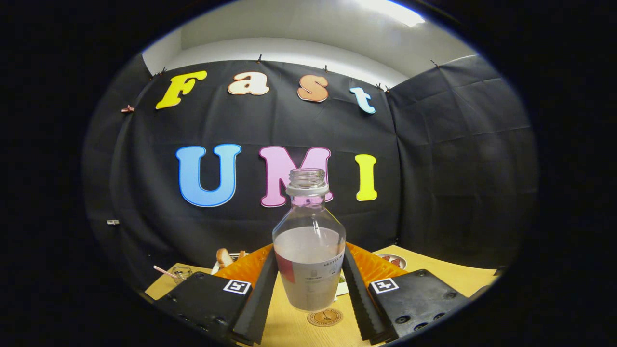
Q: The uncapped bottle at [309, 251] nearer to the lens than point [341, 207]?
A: Yes.
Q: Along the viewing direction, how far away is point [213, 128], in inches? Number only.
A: 22.8
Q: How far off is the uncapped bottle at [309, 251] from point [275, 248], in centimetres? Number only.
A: 3.0
